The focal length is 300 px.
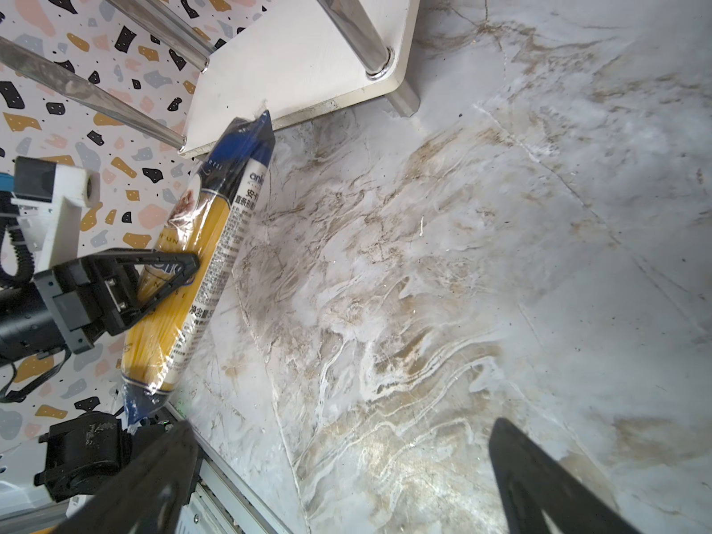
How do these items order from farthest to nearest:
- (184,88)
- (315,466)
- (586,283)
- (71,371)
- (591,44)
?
(184,88) > (71,371) > (315,466) > (591,44) > (586,283)

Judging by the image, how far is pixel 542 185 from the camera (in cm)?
23.9

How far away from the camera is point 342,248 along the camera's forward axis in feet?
1.145

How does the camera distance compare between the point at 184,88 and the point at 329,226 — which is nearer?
the point at 329,226

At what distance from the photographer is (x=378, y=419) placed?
277 millimetres

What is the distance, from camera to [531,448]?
8.1cm

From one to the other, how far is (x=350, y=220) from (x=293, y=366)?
17.6 centimetres

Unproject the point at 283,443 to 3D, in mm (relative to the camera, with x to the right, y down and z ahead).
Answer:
(-83, 187, 338)

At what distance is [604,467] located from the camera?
186mm

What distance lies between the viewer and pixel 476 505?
0.219 m

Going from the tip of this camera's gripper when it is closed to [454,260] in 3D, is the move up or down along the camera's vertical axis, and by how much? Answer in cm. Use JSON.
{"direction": "up", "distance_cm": 5.5}

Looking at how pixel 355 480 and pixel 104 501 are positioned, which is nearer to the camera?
pixel 104 501

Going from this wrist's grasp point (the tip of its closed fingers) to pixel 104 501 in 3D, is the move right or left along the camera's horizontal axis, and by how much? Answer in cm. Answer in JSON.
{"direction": "left", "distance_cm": 4.8}

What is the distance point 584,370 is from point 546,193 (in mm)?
120

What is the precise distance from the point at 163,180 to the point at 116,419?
1.687ft

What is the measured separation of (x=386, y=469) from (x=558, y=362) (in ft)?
0.528

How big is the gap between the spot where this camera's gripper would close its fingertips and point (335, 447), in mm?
234

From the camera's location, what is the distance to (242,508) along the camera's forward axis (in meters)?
0.353

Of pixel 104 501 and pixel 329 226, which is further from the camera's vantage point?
pixel 329 226

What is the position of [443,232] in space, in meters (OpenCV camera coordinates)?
(0.080, -0.030, 0.279)

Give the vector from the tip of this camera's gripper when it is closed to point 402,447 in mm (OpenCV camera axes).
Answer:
(45, 94, 163)

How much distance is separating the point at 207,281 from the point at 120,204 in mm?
557

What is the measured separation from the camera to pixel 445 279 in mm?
268

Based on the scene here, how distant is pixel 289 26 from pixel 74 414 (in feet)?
2.701

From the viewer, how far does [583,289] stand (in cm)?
21.0

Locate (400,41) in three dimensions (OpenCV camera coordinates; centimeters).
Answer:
(4.0, -19.2, 27.3)

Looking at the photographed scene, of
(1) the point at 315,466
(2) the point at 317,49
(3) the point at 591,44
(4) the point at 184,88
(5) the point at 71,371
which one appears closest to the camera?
(3) the point at 591,44
